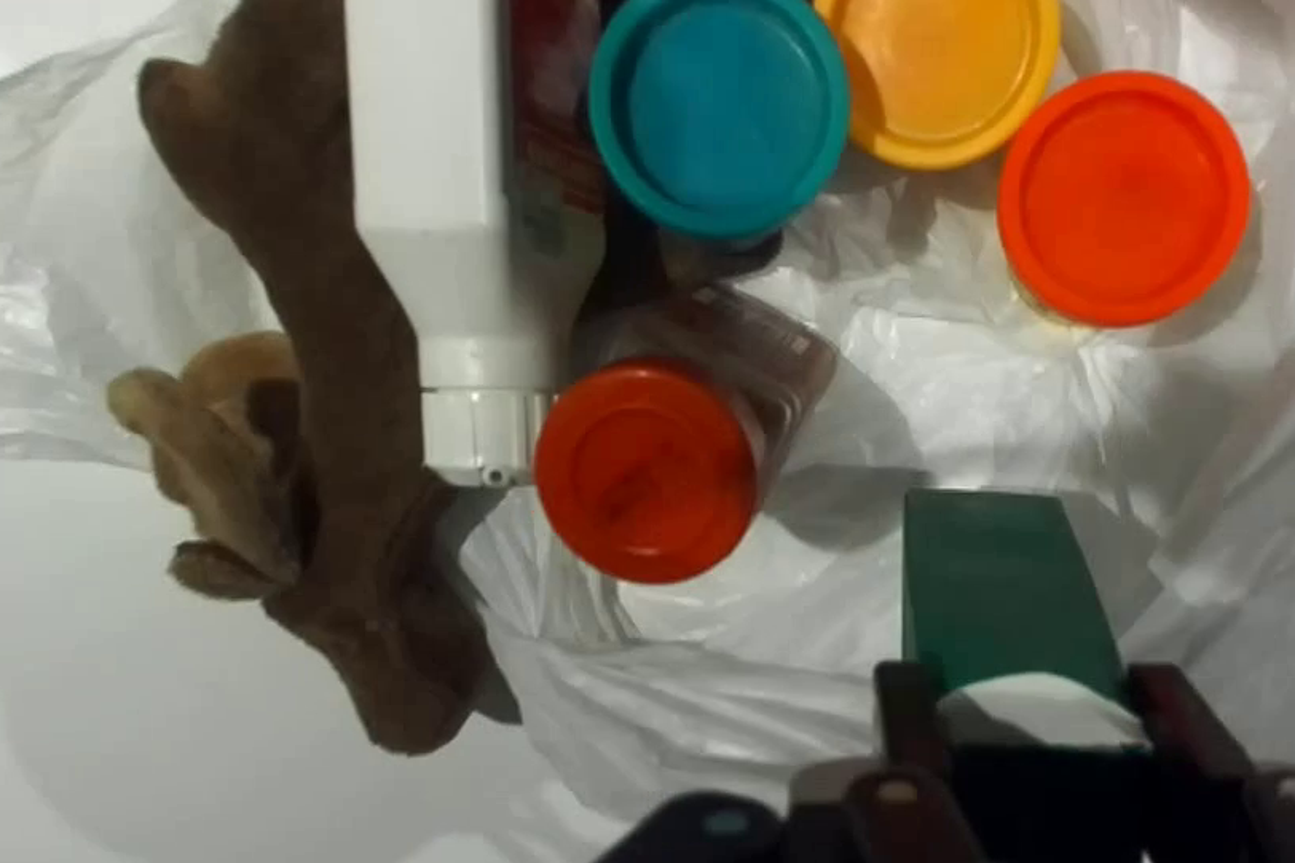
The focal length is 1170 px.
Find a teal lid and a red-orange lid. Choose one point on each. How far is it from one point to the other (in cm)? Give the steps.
Teal lid: at (720, 90), depth ≈ 22.7 cm
Red-orange lid: at (1123, 185), depth ≈ 24.6 cm
Gap in the image plane ≈ 8.4 cm
Depth gap = 24.6 - 22.7 = 1.9 cm
Total distance = √(gap in the image plane² + depth gap²) = √(8.4² + 1.9²) = 8.6 cm
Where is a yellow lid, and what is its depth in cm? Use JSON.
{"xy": [946, 58], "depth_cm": 24.1}
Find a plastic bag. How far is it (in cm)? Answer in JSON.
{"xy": [1243, 433], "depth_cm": 26.6}
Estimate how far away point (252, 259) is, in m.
0.274
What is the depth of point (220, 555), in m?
0.292
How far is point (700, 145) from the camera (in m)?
0.228
